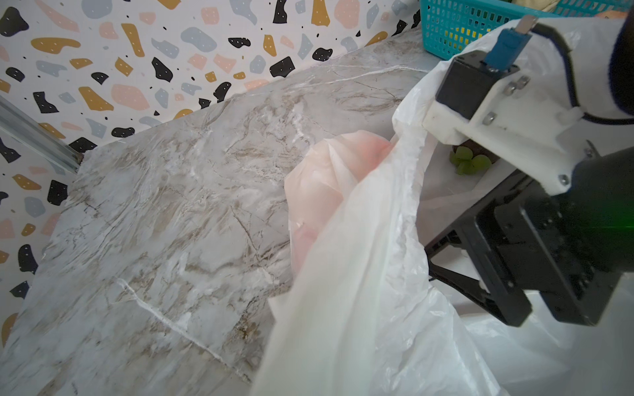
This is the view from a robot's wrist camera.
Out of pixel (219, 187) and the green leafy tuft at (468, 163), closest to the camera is the green leafy tuft at (468, 163).
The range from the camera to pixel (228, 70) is 0.494 m.
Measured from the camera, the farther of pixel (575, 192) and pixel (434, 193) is pixel (434, 193).
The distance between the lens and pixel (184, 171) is 0.401 m.
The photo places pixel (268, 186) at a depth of 0.345 m.
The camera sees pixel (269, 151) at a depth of 0.385 m.
